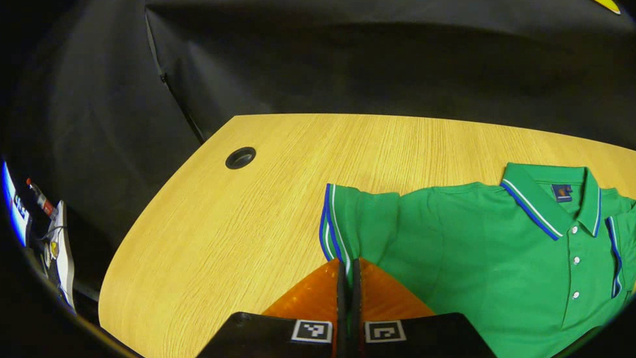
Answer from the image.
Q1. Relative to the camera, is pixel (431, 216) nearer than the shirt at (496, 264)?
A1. Nope

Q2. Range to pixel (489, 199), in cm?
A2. Roughly 16.2 centimeters

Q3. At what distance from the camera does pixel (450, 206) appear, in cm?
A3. Roughly 17.6 centimeters

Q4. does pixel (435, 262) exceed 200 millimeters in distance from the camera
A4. Nope

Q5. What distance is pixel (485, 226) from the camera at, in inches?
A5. Roughly 5.7 inches

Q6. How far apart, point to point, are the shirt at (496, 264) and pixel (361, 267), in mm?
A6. Roughly 121 millimeters

